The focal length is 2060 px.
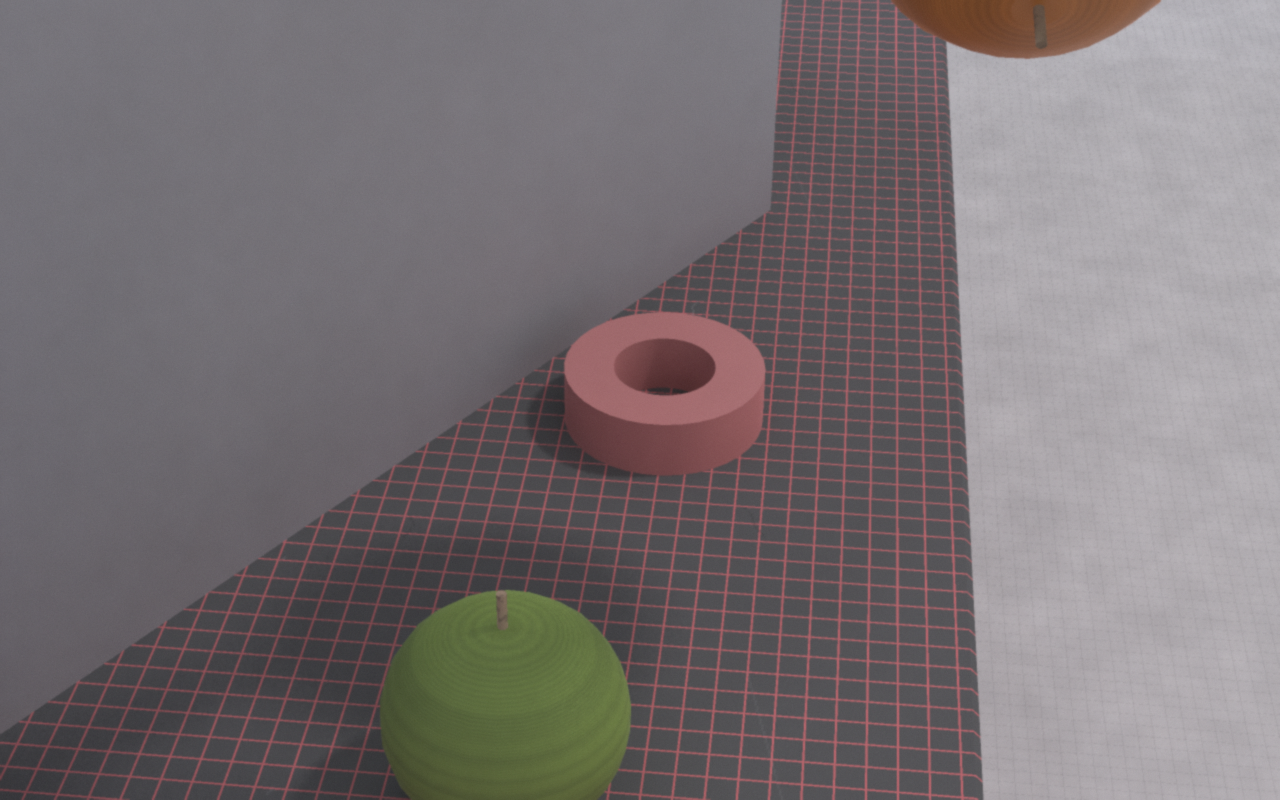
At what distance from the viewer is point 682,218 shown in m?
0.717

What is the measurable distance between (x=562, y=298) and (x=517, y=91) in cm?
8.5

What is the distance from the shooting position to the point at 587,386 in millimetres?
635

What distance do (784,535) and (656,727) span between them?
89 millimetres

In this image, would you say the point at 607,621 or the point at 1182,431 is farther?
the point at 1182,431

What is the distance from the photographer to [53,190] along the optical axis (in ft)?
1.586

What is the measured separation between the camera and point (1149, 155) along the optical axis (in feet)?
7.261

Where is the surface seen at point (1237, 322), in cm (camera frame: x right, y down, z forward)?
(56.3, -7.3, 194.2)

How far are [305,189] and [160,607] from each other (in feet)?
0.401

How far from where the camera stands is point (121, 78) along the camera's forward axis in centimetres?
48.8

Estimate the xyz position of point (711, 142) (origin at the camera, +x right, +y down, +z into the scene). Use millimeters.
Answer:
(25, -89, 714)

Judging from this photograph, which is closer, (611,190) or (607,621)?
(607,621)

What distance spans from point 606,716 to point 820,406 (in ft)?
0.659

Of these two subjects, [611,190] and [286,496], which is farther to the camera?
[611,190]

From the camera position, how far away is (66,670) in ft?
1.794

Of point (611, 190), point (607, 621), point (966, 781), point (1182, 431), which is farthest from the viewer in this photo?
point (1182, 431)

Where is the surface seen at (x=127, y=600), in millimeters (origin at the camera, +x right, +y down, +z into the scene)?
(-138, 54, 556)

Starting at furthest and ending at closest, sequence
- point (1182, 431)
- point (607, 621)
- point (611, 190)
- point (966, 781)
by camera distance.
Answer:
point (1182, 431) → point (611, 190) → point (607, 621) → point (966, 781)

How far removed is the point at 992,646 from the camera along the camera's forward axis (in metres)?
1.563

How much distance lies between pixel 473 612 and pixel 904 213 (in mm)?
327

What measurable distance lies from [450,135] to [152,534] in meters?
0.142

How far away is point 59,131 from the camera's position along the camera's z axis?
47.8 cm

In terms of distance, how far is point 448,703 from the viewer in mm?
476
